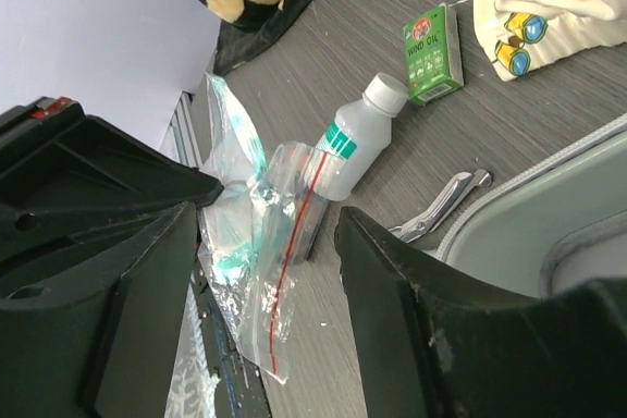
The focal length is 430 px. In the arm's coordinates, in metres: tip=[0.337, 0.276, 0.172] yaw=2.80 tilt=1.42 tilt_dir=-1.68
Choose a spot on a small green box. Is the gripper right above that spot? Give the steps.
Small green box: pixel (432, 42)
Where the gripper would land: (266, 212)
Gap right in the image ≈ -0.010 m (measured parallel to the ground, though from here the point appears right of the landing spot)
Gap up in the image ≈ 0.144 m
Image right, in the arm's axes = (cos(yaw), sin(yaw)) = (cos(2.80), sin(2.80)) = (-0.942, 0.335)
Image up, in the arm's axes = (-sin(yaw), cos(yaw)) = (-0.335, -0.942)
Move = gap right * image right + gap up * image up = -0.010 * (-0.942, 0.335) + 0.144 * (-0.335, -0.942) = (-0.039, -0.139) m
Target = tip + move = (0.337, 0.276) + (-0.039, -0.139) = (0.298, 0.137) m
Distance to move = sqrt((-0.039)^2 + (-0.139)^2) = 0.144 m
Lined up (within 0.02 m)? 0.144 >= 0.02, so no
